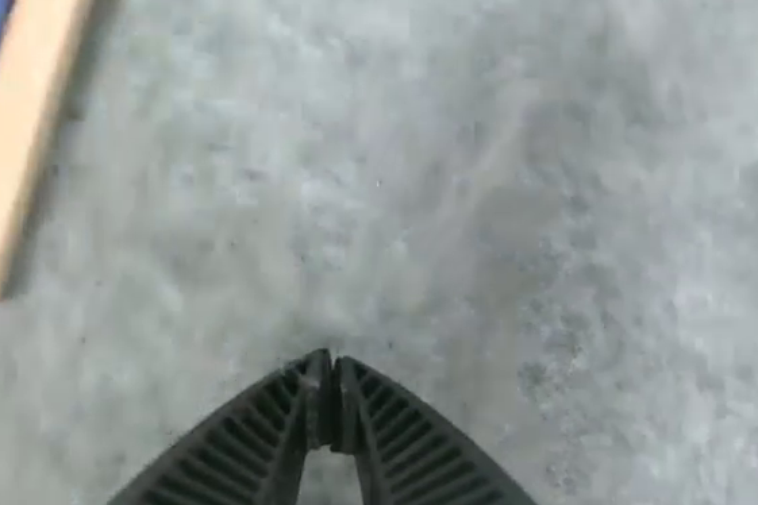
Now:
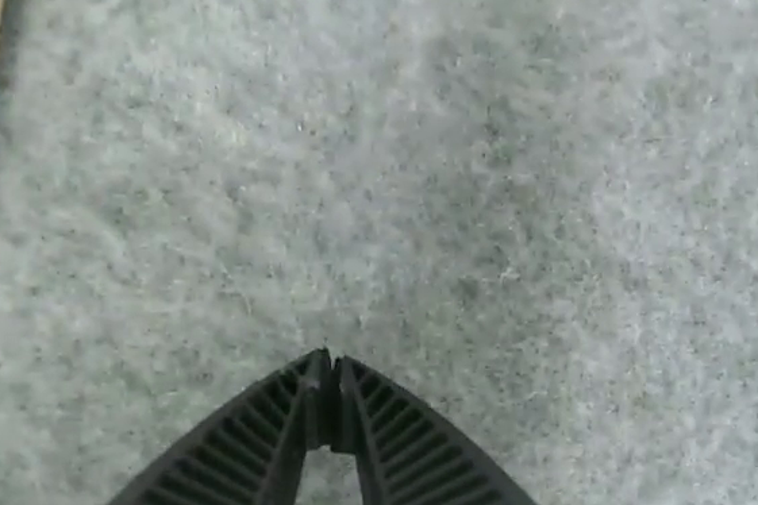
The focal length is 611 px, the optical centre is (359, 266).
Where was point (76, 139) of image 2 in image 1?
[140, 179]
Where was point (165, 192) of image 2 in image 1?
[230, 241]
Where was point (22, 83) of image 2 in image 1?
[95, 113]
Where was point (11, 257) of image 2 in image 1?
[65, 297]
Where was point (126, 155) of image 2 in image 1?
[194, 199]
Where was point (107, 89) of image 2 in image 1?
[179, 127]
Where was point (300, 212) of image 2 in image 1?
[367, 273]
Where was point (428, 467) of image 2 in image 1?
on the gripper
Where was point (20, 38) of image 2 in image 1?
[100, 66]
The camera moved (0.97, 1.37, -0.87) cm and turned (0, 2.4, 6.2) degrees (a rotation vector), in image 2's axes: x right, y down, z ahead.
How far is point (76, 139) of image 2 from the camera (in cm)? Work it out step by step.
Same point in image 1: (140, 179)
Lens distortion: small
Without the rotation = (140, 179) rotated by (0, -2.4, -6.2) degrees = (102, 204)
Parallax in y = 204 - 139 = 65 px
Pixels from centre = 204 - 266 = -62 px
Depth = (focal length * move down - pixels from centre * move ahead) / parallax = (611 * 1.37 - (-62) * (-0.87)) / 65 = (837.07 - 53.94) / 65 = 783.13 / 65 = 12.0 cm
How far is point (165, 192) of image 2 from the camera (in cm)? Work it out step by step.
Same point in image 1: (230, 241)
Lens distortion: small
Without the rotation = (230, 241) rotated by (0, -2.4, -6.2) degrees = (201, 256)
Parallax in y = 256 - 192 = 64 px
Pixels from centre = 256 - 266 = -10 px
Depth = (focal length * move down - pixels from centre * move ahead) / parallax = (611 * 1.37 - (-10) * (-0.87)) / 64 = (837.07 - 8.7) / 64 = 828.37 / 64 = 12.9 cm
